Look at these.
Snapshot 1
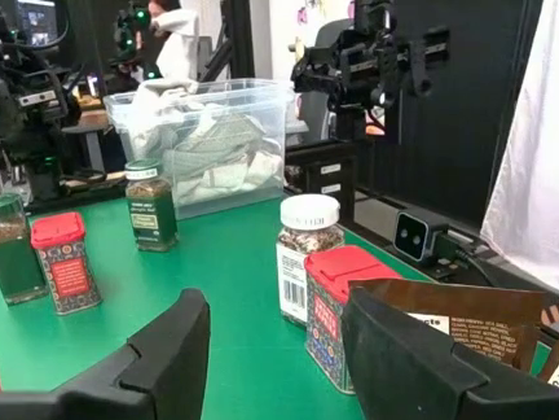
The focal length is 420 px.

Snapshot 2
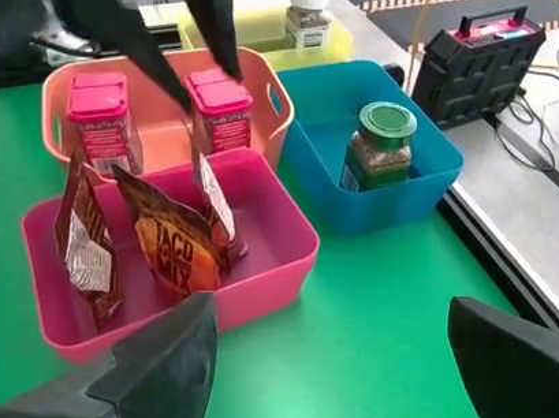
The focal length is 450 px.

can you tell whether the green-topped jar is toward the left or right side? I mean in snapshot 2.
right
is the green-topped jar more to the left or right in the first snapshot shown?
left
